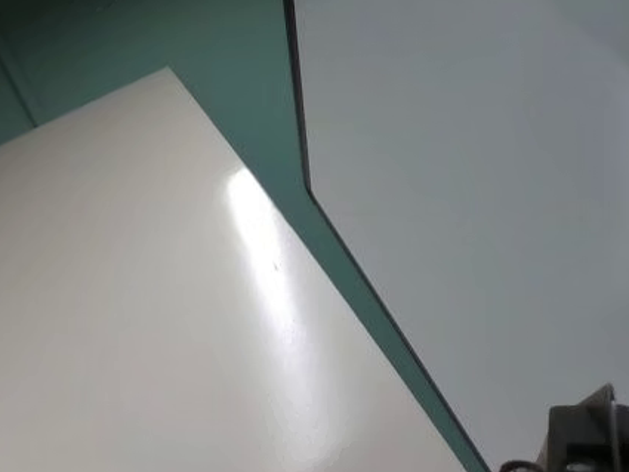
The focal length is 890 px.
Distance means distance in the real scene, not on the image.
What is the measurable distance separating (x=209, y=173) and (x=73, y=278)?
30.1 centimetres

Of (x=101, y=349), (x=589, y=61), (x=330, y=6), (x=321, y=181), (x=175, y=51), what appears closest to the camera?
(x=589, y=61)

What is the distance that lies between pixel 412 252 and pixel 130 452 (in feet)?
2.46

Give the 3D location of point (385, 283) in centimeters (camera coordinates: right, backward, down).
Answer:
(6.9, -87.2, 4.6)

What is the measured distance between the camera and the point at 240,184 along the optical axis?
161.8 centimetres

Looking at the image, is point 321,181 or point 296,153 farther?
point 296,153

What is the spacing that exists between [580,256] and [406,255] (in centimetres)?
30.6

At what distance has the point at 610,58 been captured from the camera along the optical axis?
34.9 cm

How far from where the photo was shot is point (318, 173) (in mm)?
900

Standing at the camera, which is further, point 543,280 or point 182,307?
point 182,307

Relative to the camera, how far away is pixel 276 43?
73.41 inches

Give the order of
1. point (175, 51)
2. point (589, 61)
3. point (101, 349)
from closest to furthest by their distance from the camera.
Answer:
point (589, 61) → point (101, 349) → point (175, 51)

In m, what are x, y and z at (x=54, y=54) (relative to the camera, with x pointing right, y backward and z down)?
(-0.527, -1.894, -0.368)

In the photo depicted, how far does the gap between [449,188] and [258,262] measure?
94.0 centimetres

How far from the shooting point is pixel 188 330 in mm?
1440

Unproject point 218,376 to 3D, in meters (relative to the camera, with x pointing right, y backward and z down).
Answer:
(-0.147, -1.376, 0.216)

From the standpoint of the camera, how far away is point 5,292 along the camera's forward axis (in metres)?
1.56

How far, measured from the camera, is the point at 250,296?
145.9cm

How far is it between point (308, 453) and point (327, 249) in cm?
38.5

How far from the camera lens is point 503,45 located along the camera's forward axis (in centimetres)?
42.4

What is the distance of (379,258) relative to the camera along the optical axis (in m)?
0.84

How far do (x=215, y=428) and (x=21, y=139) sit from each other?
30.74 inches
